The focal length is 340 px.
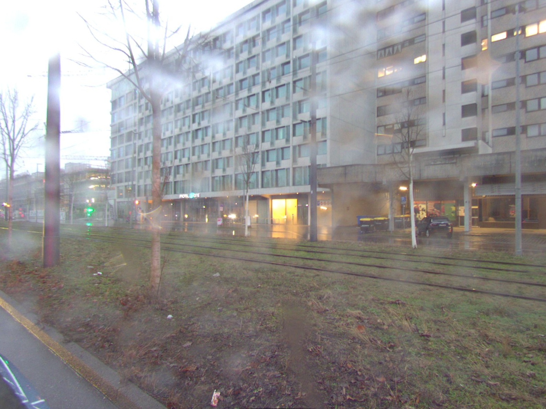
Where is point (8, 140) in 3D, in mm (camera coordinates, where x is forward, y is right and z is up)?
(11905, -9096, 2139)

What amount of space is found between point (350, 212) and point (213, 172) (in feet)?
80.2

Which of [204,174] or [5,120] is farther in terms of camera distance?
[204,174]

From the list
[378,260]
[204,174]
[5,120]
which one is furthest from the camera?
[204,174]

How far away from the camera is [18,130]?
39.8 ft

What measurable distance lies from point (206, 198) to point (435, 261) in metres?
49.6

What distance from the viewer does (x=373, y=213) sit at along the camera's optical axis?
158 ft

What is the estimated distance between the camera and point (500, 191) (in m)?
29.3

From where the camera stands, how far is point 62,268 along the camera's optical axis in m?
8.53

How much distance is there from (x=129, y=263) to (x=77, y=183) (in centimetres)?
3687

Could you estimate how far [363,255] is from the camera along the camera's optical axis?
11474 mm

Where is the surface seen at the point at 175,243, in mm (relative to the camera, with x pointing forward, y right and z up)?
(15768, -4463, -1750)

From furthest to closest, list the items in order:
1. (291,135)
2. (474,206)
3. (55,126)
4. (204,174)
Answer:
1. (204,174)
2. (291,135)
3. (474,206)
4. (55,126)

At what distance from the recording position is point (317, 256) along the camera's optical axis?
11034 mm

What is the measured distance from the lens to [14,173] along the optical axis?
12.3m

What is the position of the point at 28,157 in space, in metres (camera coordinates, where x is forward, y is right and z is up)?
(12.81, -9.07, 1.68)

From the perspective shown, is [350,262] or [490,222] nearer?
[350,262]

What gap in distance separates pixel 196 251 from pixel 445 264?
26.2 ft

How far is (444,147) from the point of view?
36.7 metres

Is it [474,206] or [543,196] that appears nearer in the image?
[543,196]

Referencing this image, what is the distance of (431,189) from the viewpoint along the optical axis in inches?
1504

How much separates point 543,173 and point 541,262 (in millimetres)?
27469

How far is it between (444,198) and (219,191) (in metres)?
32.8
